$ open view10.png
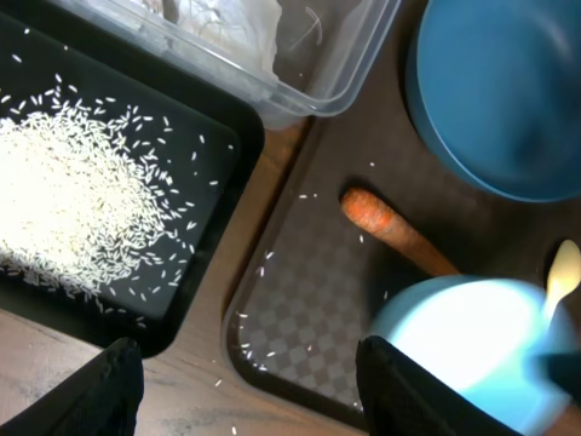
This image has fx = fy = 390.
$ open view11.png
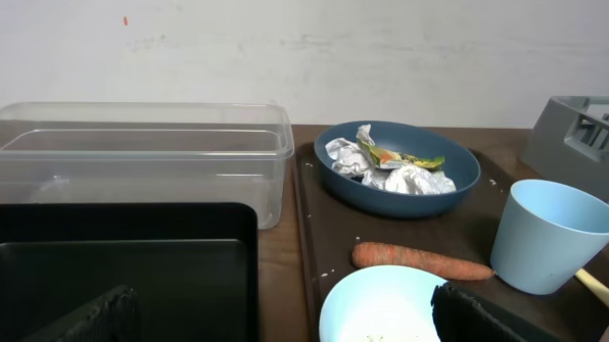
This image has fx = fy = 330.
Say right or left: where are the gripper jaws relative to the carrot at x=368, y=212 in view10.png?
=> Left.
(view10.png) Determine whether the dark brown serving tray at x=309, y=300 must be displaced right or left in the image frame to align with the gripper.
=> Left.
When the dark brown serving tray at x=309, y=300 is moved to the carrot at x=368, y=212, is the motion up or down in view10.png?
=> Up.
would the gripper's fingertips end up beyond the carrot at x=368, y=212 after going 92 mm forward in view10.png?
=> No.
